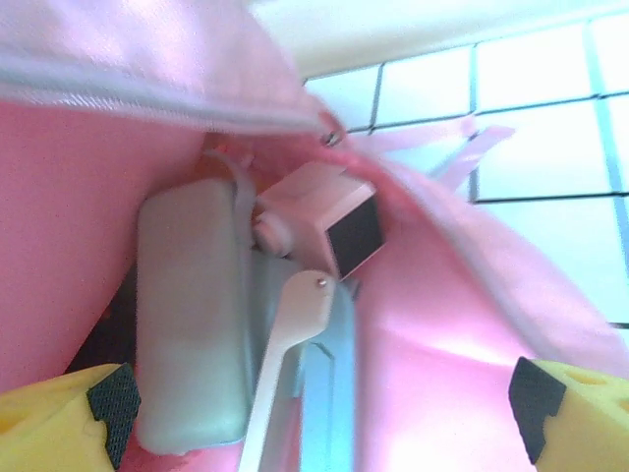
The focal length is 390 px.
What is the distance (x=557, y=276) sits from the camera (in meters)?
0.264

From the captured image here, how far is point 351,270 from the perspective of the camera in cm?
29.5

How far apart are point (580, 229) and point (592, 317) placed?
0.235 ft

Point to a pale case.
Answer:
[188,315]

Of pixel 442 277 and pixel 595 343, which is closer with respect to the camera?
pixel 595 343

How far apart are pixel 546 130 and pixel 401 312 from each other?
0.668 ft

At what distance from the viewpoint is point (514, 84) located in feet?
1.204

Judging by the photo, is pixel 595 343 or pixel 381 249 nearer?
pixel 595 343

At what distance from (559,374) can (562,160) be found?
29.3 cm

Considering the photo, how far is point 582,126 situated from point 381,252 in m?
0.199

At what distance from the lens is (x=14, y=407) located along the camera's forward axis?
0.070 m

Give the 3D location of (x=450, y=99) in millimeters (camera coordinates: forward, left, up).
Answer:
(388, -137, 141)

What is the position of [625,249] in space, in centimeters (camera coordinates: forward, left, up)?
(26.4, -21.4, -0.6)

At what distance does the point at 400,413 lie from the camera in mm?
269

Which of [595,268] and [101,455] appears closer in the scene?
[101,455]

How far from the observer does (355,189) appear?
0.905ft

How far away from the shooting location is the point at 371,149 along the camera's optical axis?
1.277 ft

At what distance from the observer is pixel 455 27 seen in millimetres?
418
